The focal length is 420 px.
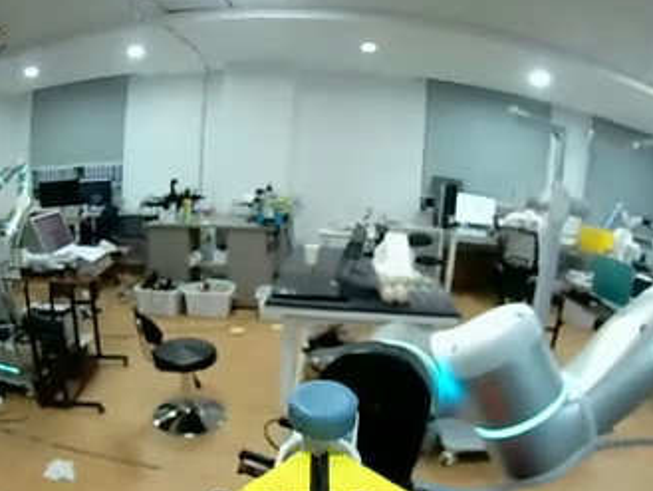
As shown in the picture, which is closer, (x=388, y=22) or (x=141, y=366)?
(x=141, y=366)

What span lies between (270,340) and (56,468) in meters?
1.82

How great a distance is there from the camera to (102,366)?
2305mm

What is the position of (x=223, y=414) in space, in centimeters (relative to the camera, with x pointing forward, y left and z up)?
(197.2, 52.5, -84.8)

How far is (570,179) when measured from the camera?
4970 mm

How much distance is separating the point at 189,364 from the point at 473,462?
1.37 meters

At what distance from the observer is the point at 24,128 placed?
185.57 inches

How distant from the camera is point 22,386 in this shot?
72.37 inches

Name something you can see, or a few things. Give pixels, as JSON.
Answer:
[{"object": "blue pipette button", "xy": [320, 406]}]

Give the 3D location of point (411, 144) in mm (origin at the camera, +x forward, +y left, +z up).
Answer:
(4874, -1012, 1220)

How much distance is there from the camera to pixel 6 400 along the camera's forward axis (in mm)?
1738

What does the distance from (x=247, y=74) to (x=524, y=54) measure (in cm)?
294.6

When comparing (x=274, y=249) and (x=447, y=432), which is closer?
(x=447, y=432)

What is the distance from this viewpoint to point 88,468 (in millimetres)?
1392

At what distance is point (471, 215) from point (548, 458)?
4.77 metres

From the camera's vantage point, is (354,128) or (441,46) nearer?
(441,46)

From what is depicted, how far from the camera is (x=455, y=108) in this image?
15.877 ft

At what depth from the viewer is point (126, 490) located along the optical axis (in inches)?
51.89
